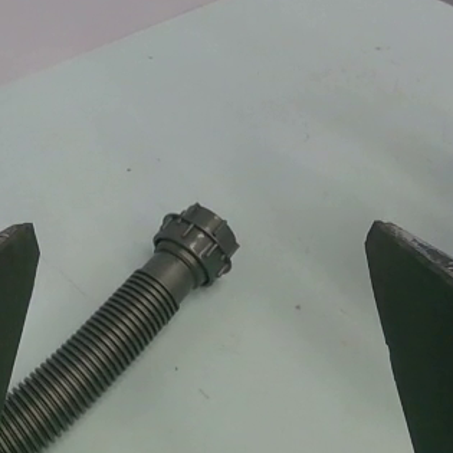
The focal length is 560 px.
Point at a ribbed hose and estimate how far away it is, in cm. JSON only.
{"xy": [59, 391], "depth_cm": 37.1}
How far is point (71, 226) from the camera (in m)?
0.526
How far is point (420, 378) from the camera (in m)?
0.115
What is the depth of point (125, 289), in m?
0.421
